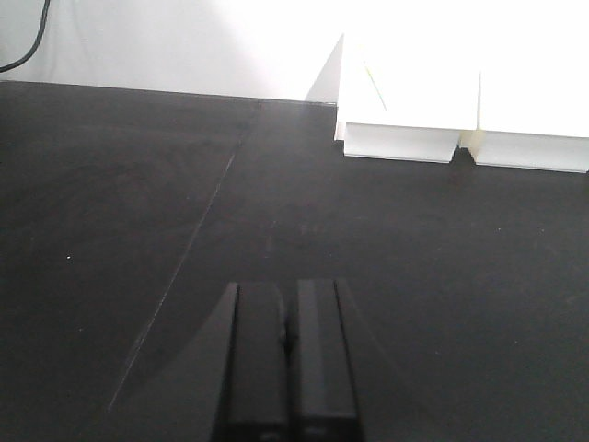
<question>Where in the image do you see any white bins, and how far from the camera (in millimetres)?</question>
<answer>(460, 110), 524 millimeters</answer>
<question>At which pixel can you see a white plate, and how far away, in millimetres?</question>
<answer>The camera can't see the white plate from here.</answer>
